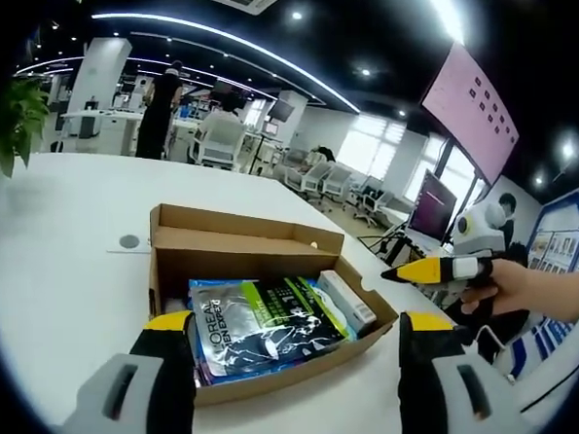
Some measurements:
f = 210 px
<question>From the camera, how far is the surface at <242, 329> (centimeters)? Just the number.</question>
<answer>18.2</answer>
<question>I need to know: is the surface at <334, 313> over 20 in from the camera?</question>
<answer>Nope</answer>
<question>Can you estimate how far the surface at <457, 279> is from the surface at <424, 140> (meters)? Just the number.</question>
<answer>5.068</answer>
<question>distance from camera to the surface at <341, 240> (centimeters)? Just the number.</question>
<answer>35.6</answer>
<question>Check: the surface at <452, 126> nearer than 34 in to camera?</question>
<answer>Yep</answer>
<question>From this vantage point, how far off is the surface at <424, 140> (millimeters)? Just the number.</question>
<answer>3813</answer>
